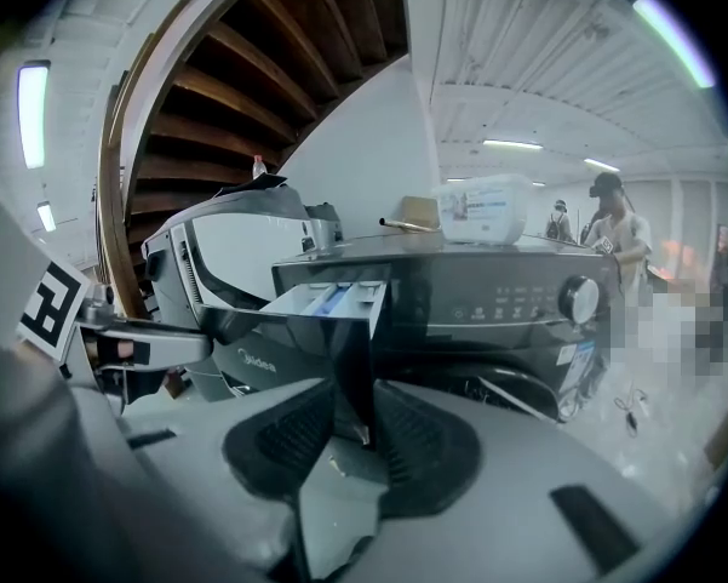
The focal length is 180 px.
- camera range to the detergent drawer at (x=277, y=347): 11.4 centimetres
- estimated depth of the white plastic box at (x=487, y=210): 22.4 centimetres
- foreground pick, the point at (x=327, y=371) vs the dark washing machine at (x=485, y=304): The point at (x=327, y=371)
